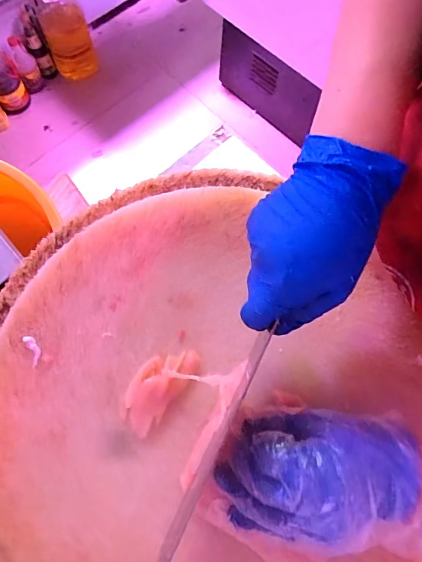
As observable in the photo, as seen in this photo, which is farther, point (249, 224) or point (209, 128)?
point (209, 128)

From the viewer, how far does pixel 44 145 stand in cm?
140.5

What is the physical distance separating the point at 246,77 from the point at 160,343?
1286mm

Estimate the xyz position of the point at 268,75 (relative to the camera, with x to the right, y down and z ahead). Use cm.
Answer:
(18.3, -65.4, 120.3)

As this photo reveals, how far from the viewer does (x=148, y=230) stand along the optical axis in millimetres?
371

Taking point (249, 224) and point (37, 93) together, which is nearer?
point (249, 224)

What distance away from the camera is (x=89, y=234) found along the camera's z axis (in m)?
0.362

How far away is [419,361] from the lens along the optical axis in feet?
1.201

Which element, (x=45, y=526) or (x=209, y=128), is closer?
(x=45, y=526)

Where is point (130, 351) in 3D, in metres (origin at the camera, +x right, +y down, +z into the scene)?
(-0.072, 0.063, 0.352)

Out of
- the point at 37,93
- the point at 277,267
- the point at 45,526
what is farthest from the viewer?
the point at 37,93

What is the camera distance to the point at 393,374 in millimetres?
365

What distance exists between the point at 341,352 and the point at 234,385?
0.403 ft

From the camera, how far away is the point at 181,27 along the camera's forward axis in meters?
1.526

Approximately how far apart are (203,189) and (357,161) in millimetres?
179

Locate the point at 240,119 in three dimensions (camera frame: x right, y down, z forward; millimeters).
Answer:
(110, -601, 1412)

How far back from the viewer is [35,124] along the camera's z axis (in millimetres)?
1364

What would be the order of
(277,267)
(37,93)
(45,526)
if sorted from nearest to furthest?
(277,267)
(45,526)
(37,93)

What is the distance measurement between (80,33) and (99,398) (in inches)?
54.17

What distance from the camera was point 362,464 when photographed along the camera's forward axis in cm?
26.8

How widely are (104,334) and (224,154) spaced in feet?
0.893

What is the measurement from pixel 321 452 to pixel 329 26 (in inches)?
42.06

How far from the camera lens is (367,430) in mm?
284
